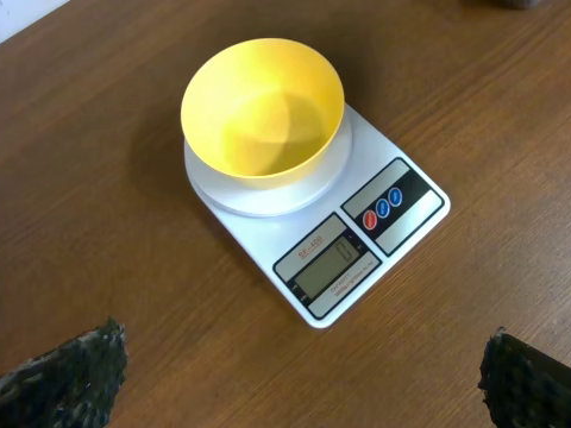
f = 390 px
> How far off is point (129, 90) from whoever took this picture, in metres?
0.413
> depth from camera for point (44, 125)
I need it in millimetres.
411
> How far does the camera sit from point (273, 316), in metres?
0.310
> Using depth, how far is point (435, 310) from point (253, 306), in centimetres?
14.4
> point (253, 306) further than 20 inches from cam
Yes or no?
No.
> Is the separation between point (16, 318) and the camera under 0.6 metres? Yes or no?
Yes.
